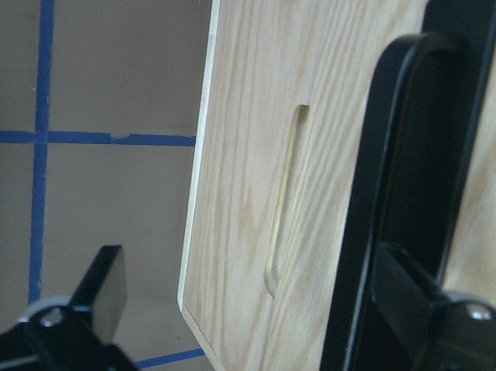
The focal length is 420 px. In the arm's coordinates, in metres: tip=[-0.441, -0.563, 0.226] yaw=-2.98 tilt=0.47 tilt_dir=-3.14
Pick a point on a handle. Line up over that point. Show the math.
Handle: pixel (398, 167)
Spot straight below the gripper: (117, 137)
Gap right in the image ≈ 0.047 m
Gap up in the image ≈ 0.035 m, after correcting for the viewing angle (in raw pixels, the point is below the landing spot)
Image right, in the arm's axes = (cos(yaw), sin(yaw)) = (cos(-2.98), sin(-2.98)) = (-0.987, -0.161)
Image up, in the arm's axes = (-sin(yaw), cos(yaw)) = (0.161, -0.987)
Move = gap right * image right + gap up * image up = 0.047 * (-0.987, -0.161) + 0.035 * (0.161, -0.987) = (-0.041, -0.042) m
Goal = tip + move = (-0.441, -0.563) + (-0.041, -0.042) = (-0.482, -0.605) m
Length of the move = sqrt((-0.041)^2 + (-0.042)^2) = 0.059 m
Lined up before the move (within 0.02 m)? 0.059 >= 0.02, so no
